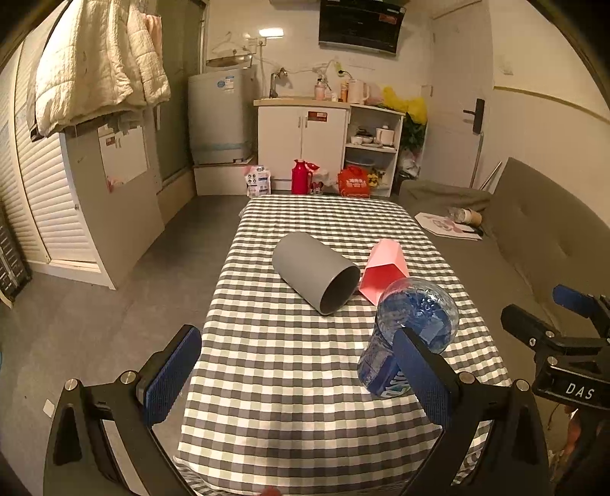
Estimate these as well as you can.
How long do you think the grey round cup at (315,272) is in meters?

Maybe 0.120m.

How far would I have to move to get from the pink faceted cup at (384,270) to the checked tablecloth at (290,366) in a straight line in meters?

Best guess: 0.165m.

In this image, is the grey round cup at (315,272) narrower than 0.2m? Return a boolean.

True

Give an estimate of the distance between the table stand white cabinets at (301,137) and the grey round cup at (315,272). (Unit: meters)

I get 1.757m.

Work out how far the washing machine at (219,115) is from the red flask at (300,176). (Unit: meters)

That's roughly 0.826m.

